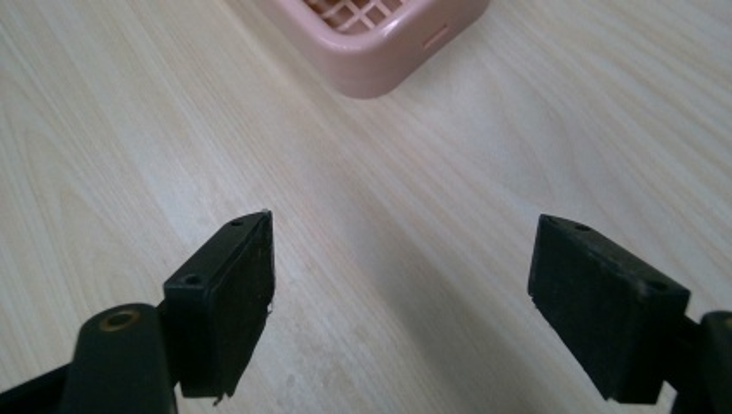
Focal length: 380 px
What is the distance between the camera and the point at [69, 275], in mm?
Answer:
172
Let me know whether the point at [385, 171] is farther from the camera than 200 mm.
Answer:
No
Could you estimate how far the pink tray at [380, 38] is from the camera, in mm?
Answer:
136
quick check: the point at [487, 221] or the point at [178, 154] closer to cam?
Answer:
point at [487, 221]
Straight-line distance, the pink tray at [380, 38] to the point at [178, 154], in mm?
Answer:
108
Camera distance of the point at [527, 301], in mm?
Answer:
143
